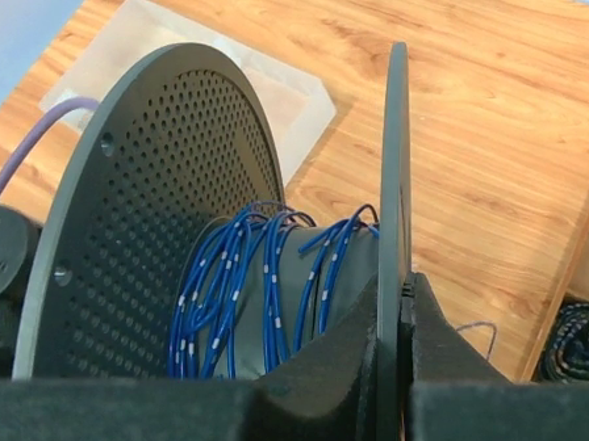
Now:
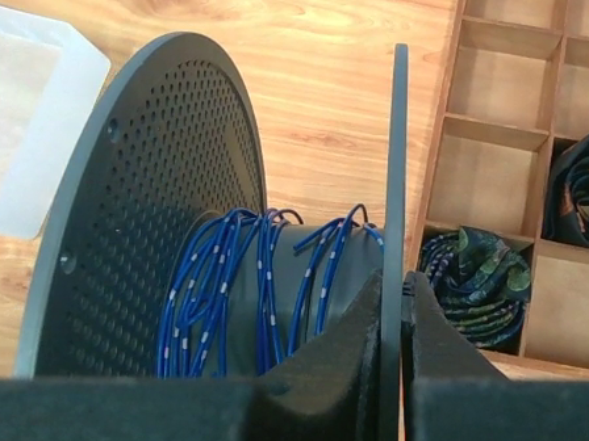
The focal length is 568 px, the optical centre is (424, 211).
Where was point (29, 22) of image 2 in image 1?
[290, 73]
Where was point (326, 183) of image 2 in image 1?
[485, 239]
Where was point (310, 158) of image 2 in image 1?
[476, 216]
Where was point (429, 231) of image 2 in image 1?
[568, 298]
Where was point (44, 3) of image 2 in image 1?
[298, 58]
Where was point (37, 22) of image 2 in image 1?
[296, 74]
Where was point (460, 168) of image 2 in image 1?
out of view
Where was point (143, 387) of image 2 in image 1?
on the gripper
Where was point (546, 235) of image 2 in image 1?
out of view
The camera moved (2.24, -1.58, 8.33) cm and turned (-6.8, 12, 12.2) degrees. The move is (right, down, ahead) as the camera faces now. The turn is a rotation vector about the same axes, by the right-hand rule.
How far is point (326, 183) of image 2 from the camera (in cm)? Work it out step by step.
Match in image 1: (485, 239)
Lens distortion: small
Without the rotation = (485, 239) rotated by (6.8, -12, -12.2) degrees = (364, 171)
Shift in x = 364 - 326 = 38 px
Pixels from centre = 364 - 424 = -60 px
Depth = (focal length * move right - pixels from centre * move ahead) / shift = (568 * 2.24 - (-60) * 8.33) / 38 = (1272.32 - (-499.8)) / 38 = 1772.12 / 38 = 46.6 cm
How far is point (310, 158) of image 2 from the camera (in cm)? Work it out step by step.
Match in image 1: (476, 216)
Lens distortion: small
Without the rotation = (476, 216) rotated by (6.8, -12, -12.2) degrees = (350, 150)
Shift in x = 350 - 310 = 40 px
Pixels from centre = 350 - 424 = -74 px
Depth = (focal length * move right - pixels from centre * move ahead) / shift = (568 * 2.24 - (-74) * 8.33) / 40 = (1272.32 - (-616.42)) / 40 = 1888.74 / 40 = 47.2 cm
